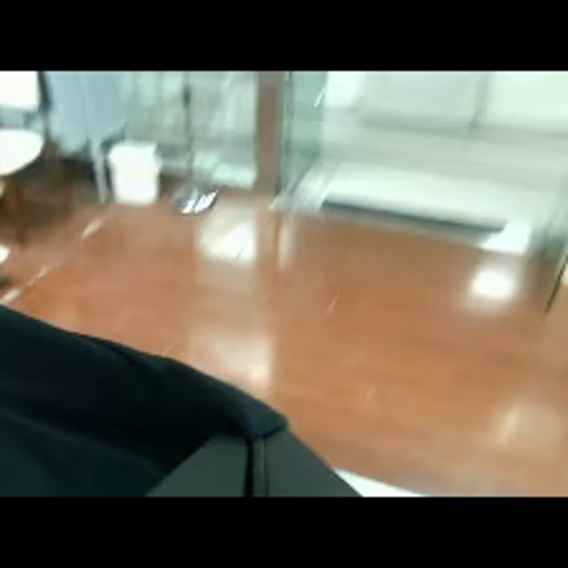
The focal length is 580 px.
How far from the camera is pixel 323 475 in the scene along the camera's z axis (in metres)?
0.142

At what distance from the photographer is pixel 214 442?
163 millimetres

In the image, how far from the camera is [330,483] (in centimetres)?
13.8

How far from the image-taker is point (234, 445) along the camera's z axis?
0.532 ft

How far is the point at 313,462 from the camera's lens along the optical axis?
15.0cm

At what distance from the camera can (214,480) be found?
137mm

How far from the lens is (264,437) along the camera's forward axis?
170 millimetres
